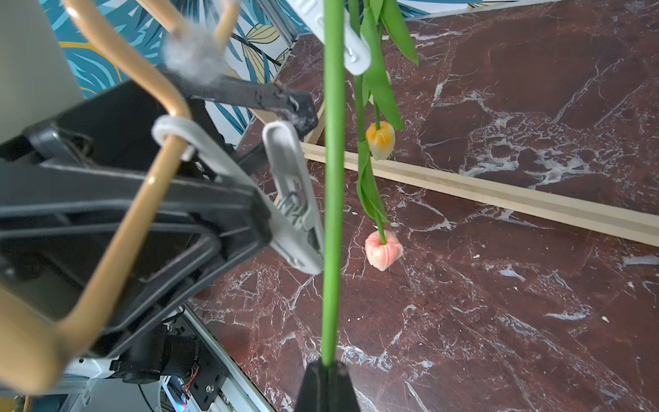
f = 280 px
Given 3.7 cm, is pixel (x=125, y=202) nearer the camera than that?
No.
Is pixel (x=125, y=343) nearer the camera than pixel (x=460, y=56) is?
Yes.
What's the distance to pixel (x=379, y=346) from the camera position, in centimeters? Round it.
37 cm.
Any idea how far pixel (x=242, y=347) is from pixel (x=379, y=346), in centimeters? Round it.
25 cm.
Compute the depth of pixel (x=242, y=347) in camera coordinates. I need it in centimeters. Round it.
48 cm.
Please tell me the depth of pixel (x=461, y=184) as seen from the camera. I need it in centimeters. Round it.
36 cm.
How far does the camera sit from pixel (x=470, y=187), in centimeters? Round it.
36 cm.
